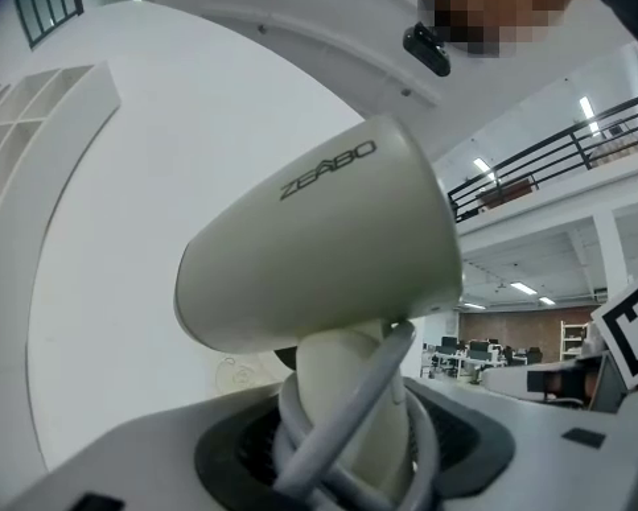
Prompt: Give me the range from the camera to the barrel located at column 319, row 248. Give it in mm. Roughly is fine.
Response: approx. 76 mm

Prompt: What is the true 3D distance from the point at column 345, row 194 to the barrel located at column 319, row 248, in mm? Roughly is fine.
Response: approx. 22 mm

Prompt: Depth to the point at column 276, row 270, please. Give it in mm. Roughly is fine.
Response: approx. 84 mm

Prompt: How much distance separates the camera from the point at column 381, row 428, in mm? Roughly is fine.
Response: approx. 59 mm

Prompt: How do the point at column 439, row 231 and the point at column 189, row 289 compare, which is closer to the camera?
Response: the point at column 439, row 231

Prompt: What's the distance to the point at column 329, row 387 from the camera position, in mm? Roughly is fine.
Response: approx. 72 mm

